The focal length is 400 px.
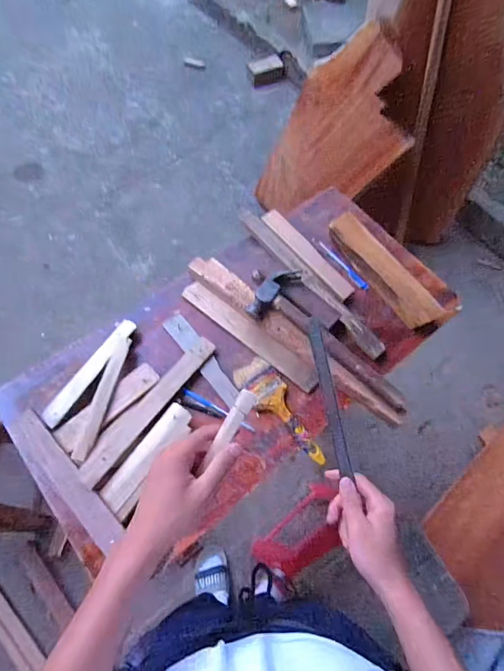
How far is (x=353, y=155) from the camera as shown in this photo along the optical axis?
1.577 m

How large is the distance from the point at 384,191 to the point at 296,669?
5.831ft

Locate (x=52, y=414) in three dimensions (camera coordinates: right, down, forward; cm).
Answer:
(-32.3, 12.7, 64.2)

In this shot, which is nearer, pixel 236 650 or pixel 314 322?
pixel 236 650

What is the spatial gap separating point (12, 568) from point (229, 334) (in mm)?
1343

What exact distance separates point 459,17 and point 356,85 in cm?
46.7

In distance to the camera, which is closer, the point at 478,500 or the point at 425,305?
the point at 425,305

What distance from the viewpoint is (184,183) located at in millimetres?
2098

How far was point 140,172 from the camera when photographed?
2081 millimetres

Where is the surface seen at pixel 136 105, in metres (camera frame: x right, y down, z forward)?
(-0.689, -1.371, 2.364)

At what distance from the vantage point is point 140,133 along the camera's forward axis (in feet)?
7.306

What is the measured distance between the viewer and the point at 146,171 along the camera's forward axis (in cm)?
209.1

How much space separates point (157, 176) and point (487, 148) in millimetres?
1601

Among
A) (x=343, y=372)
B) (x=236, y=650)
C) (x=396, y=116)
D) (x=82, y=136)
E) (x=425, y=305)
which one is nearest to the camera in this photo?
(x=236, y=650)

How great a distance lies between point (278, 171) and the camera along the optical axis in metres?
1.887

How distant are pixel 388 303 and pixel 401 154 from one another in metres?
1.004

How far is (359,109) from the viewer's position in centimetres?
150.6

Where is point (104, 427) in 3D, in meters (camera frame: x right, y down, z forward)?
(-0.237, 0.148, 0.636)

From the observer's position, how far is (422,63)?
1.467 m

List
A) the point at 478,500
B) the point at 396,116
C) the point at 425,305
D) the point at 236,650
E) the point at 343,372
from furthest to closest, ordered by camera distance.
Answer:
1. the point at 396,116
2. the point at 478,500
3. the point at 425,305
4. the point at 343,372
5. the point at 236,650

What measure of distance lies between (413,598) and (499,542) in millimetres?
927

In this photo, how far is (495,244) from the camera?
2.008 metres
